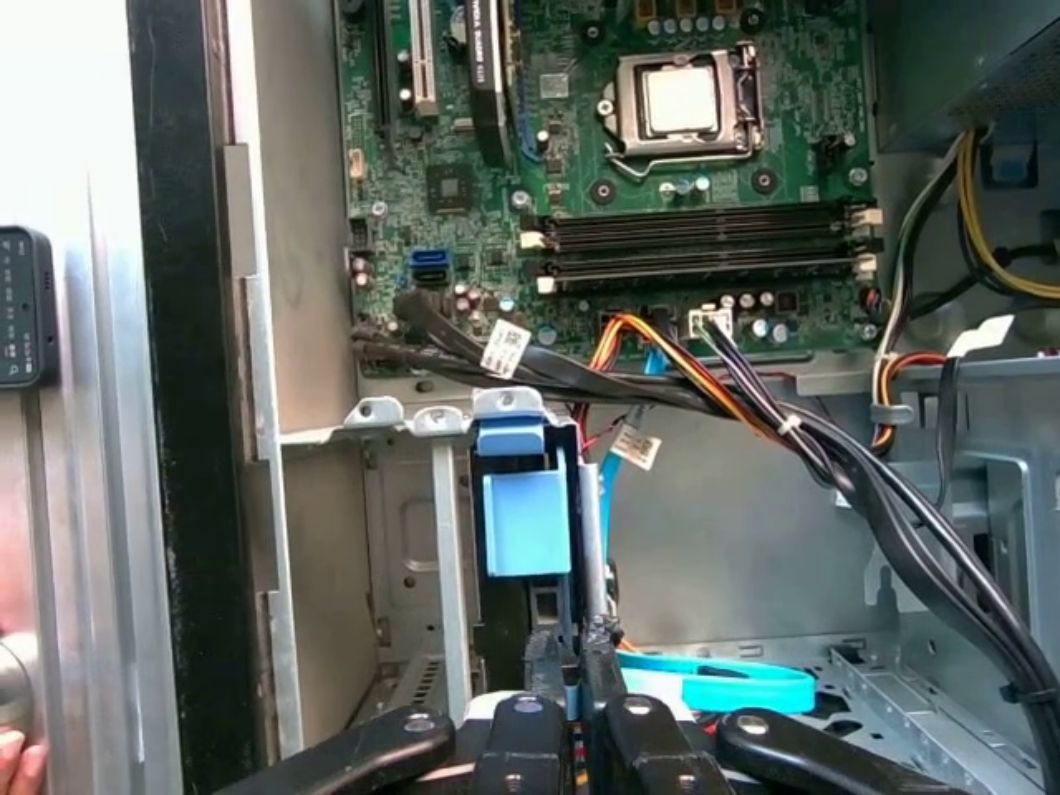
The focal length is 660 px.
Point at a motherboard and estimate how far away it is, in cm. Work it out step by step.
Pixel: (565, 164)
Opposite edges: (346, 179), (870, 179)
Apparent size = 870 - 346 = 524 px
Actual size ≈ 24.3 cm
Depth = focal length * actual size / apparent size = 660 * 24.3 / 524 = 30.6 cm
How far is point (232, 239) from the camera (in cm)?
15.5
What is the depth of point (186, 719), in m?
0.151
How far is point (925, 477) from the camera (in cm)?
25.6
